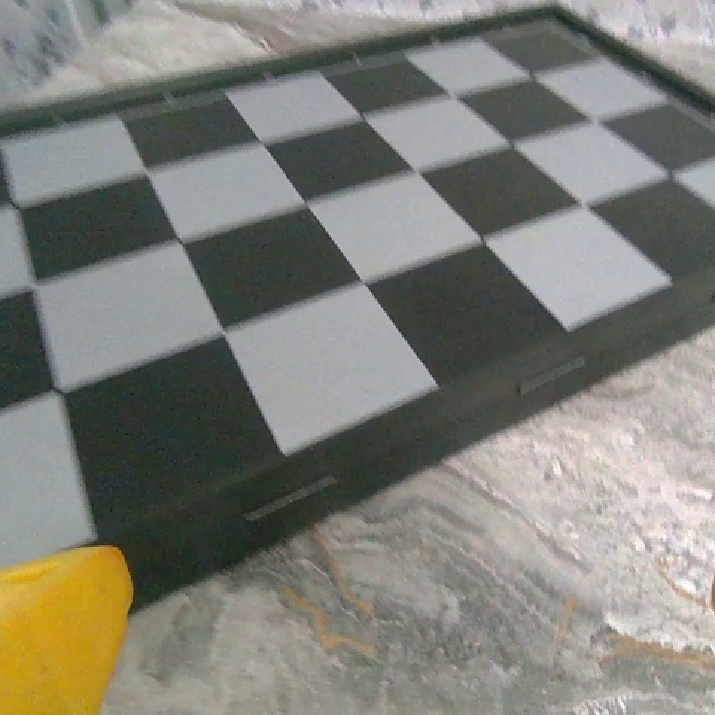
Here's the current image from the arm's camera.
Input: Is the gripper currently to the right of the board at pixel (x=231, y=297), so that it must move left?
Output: yes
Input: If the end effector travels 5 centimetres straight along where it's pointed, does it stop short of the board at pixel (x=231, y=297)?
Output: yes
